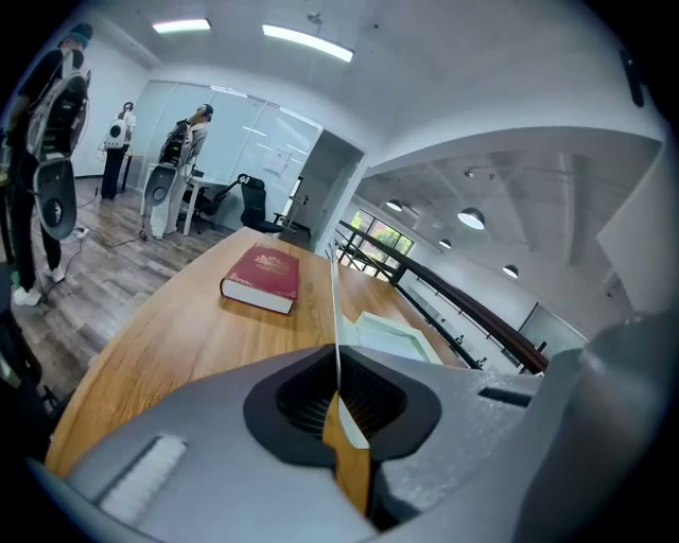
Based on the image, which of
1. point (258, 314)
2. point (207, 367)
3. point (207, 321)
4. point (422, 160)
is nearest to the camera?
point (207, 367)

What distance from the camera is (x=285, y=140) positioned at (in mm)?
2211

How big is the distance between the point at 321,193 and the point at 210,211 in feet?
13.684

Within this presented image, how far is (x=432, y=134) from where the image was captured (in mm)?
1282

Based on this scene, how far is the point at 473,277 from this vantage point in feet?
16.451

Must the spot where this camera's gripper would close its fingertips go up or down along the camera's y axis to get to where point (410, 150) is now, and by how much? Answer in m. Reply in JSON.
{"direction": "up", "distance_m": 1.510}

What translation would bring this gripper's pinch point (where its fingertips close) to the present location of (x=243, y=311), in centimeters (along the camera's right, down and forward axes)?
(-20.4, 3.8, 19.7)

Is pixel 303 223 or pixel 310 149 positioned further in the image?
pixel 303 223

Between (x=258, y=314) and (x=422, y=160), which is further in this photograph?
(x=422, y=160)

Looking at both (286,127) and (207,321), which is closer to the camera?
(207,321)

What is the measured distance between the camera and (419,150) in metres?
1.414

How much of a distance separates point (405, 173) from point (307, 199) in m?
3.076

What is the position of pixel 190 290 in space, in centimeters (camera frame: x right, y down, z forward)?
(-30.7, 4.6, 26.7)

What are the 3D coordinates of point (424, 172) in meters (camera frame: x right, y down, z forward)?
(2.399, -2.598, 3.616)

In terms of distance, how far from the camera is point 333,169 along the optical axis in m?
4.997

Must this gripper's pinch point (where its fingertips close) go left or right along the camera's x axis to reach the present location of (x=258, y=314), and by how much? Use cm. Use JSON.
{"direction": "left", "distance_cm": 17.8}

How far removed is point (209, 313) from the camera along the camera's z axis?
25.3 cm

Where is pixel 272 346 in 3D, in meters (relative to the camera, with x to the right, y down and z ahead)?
(-0.119, 0.146, 0.270)

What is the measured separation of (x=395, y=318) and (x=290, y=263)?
482 mm

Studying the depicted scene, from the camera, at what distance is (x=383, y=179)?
5275 mm

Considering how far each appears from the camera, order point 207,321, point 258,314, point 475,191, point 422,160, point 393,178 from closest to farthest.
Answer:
point 207,321 → point 258,314 → point 422,160 → point 475,191 → point 393,178

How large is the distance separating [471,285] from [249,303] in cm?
712.4

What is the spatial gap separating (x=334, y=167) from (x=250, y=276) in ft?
19.029

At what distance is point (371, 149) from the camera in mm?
2514

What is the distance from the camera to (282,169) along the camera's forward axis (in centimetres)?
241.0

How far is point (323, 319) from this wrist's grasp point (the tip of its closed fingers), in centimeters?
32.6

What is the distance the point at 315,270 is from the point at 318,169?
547.9 cm
